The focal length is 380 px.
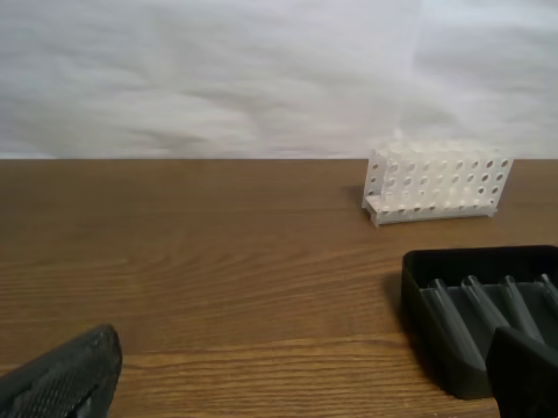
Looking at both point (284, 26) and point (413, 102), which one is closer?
point (284, 26)

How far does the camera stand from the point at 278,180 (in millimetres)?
568

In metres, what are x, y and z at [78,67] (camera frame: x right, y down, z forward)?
(-0.284, -0.201, 0.552)

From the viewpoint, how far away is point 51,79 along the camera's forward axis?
0.557 metres

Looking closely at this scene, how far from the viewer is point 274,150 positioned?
2.093ft

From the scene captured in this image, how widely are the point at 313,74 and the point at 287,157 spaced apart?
0.141 metres

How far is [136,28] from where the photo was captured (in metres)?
0.531

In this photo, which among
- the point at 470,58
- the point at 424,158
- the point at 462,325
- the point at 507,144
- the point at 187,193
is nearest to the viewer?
the point at 462,325

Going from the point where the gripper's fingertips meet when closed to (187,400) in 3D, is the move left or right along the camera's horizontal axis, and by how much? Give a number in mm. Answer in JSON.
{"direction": "left", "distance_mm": 70}

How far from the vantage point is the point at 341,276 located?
0.385m

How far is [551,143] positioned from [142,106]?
729 mm

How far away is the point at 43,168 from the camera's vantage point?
57.6 centimetres

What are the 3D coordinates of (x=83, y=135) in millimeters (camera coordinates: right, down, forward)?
(-302, -115, 601)

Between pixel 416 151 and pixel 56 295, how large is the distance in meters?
0.411

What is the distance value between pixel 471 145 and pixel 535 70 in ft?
0.884

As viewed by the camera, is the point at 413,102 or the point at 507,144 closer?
the point at 413,102

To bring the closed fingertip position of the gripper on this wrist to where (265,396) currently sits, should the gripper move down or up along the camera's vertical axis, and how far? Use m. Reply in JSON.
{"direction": "down", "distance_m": 0.099}

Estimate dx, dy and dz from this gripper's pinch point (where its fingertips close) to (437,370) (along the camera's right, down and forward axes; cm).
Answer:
(11.9, 9.2, 19.0)

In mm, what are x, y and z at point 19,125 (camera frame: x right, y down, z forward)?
(-389, -125, 587)

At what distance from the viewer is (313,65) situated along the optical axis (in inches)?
22.55

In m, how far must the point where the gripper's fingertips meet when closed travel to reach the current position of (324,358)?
0.220

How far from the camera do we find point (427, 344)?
11.90 inches

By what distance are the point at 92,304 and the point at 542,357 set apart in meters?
0.354

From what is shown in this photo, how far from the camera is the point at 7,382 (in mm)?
70

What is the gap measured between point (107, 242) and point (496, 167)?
47.8cm

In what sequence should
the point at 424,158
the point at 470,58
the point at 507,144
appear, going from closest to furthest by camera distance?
the point at 424,158, the point at 470,58, the point at 507,144

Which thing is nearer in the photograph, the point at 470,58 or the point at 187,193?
the point at 187,193
